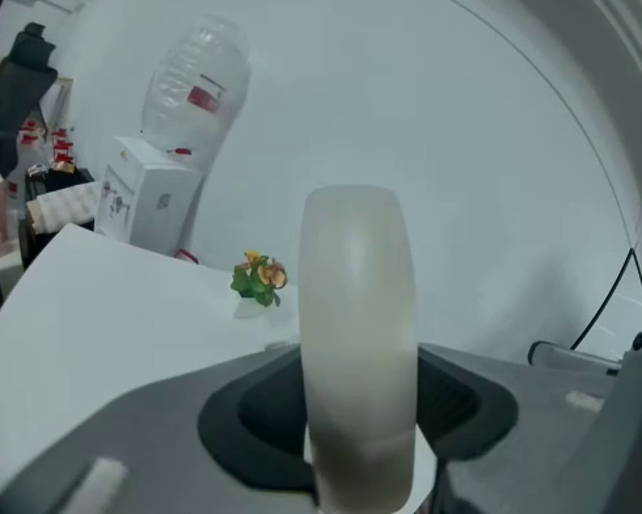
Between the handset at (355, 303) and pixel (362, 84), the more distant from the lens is pixel (362, 84).
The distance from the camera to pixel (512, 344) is 733 millimetres.
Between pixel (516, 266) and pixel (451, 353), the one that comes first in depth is pixel (451, 353).
